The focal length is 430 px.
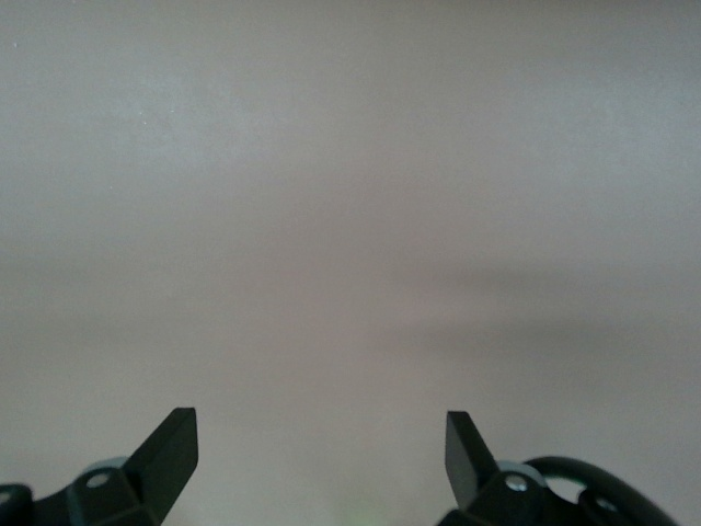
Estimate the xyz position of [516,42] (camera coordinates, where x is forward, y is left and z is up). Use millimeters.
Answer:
(513, -199, 271)

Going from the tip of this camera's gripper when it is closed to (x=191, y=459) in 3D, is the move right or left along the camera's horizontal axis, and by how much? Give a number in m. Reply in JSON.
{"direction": "left", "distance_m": 0.045}

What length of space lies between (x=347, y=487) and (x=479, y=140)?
528 mm

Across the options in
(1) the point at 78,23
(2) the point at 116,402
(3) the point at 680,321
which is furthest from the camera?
(2) the point at 116,402

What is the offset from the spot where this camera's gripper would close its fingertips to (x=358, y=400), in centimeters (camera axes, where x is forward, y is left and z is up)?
(44.2, -1.8, -13.5)

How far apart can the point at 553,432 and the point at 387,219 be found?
0.39 m

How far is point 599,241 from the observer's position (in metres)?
0.56

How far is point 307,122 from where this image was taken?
53.5 cm

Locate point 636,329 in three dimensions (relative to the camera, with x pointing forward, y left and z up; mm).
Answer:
(577, -389, -89)

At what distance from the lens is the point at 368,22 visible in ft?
1.68

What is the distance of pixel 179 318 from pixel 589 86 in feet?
2.02

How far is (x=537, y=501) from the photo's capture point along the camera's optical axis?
0.10 meters

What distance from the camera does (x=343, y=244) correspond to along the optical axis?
0.56 meters

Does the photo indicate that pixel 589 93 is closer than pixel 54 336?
Yes

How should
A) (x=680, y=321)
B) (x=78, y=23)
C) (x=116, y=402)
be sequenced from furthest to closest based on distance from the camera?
(x=116, y=402), (x=680, y=321), (x=78, y=23)

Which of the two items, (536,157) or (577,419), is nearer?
(536,157)

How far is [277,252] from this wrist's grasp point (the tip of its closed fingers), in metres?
0.42

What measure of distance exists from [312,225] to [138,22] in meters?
0.33

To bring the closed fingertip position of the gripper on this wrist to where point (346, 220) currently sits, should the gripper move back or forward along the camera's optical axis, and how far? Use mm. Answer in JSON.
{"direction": "forward", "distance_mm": 394}

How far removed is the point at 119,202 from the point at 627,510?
0.61 meters

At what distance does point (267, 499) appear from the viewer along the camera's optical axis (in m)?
0.64

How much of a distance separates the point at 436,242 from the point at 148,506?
19.09 inches

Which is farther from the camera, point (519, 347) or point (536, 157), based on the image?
point (519, 347)

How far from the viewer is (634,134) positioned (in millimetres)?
529

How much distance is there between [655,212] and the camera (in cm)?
54.7

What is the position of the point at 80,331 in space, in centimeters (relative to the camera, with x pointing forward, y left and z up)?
(59.6, 38.7, -9.5)

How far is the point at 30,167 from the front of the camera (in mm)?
553
